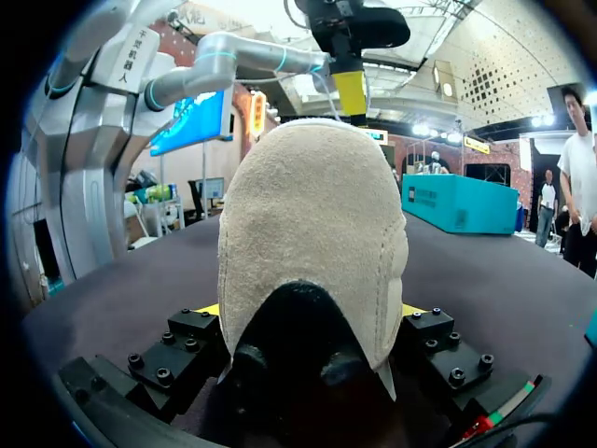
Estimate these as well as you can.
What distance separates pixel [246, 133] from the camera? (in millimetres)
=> 4671 mm
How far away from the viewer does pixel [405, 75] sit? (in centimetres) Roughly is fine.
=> 374 cm
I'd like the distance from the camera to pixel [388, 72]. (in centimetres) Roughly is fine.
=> 384 cm
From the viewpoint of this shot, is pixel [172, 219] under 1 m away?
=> no
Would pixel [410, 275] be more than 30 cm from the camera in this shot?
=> no
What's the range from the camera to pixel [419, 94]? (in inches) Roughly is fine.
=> 163 in
